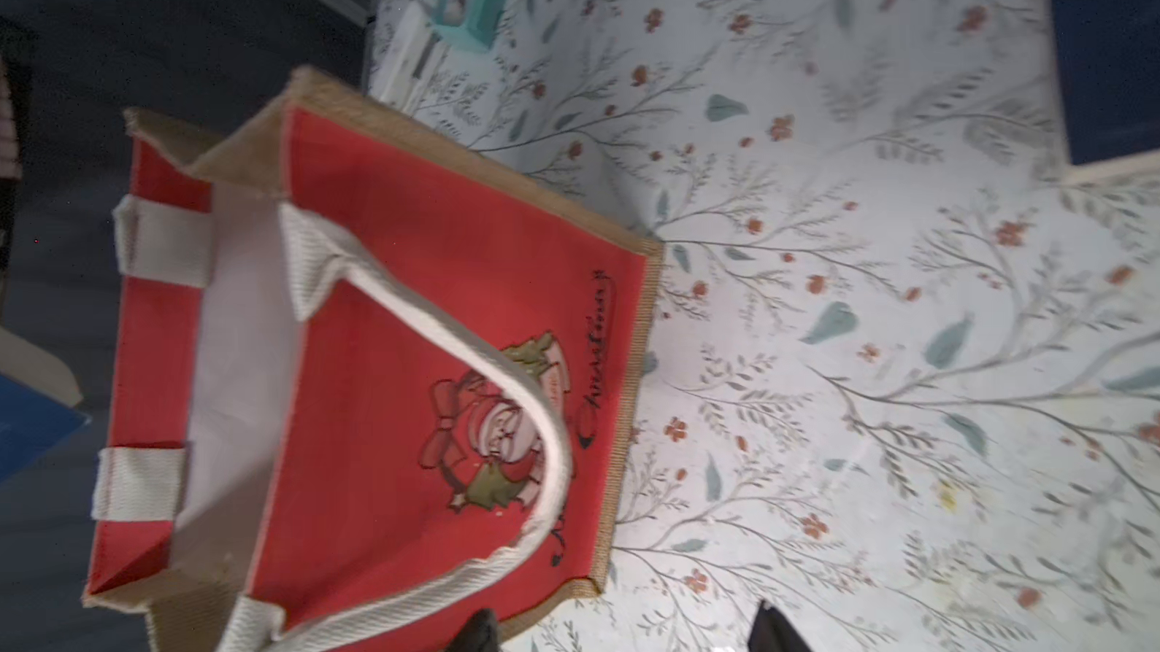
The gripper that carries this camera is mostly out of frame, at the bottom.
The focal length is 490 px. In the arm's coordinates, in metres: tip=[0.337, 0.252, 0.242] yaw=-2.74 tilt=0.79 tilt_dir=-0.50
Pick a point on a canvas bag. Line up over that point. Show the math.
Canvas bag: at (383, 324)
Where the gripper would land: (843, 500)
Error right in the picture ≈ -0.138 m
Error up in the picture ≈ 0.077 m
Picture right, in the arm's axes = (cos(yaw), sin(yaw)) = (cos(-2.74), sin(-2.74)) = (-0.920, -0.391)
Picture up, in the arm's axes = (-sin(yaw), cos(yaw)) = (0.391, -0.920)
Move = error right · picture right + error up · picture up = -0.138 · (-0.920, -0.391) + 0.077 · (0.391, -0.920) = (0.157, -0.017) m
Goal = tip + move = (0.337, 0.252) + (0.157, -0.017) = (0.494, 0.235) m
Distance to move = √(0.157² + (-0.017)²) = 0.158 m
Lined up before moving (within 0.02 m)? 0.158 ≥ 0.02, so no
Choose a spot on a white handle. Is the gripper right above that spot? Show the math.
White handle: at (325, 254)
Where the gripper would land: (843, 500)
Error right in the picture ≈ -0.120 m
Error up in the picture ≈ 0.092 m
Picture right, in the arm's axes = (cos(yaw), sin(yaw)) = (cos(-2.74), sin(-2.74)) = (-0.920, -0.391)
Picture up, in the arm's axes = (-sin(yaw), cos(yaw)) = (0.391, -0.920)
Move = error right · picture right + error up · picture up = -0.120 · (-0.920, -0.391) + 0.092 · (0.391, -0.920) = (0.146, -0.038) m
Goal = tip + move = (0.337, 0.252) + (0.146, -0.038) = (0.483, 0.214) m
Distance to move = √(0.146² + (-0.038)²) = 0.151 m
Lined up (within 0.02 m)? 0.151 ≥ 0.02, so no
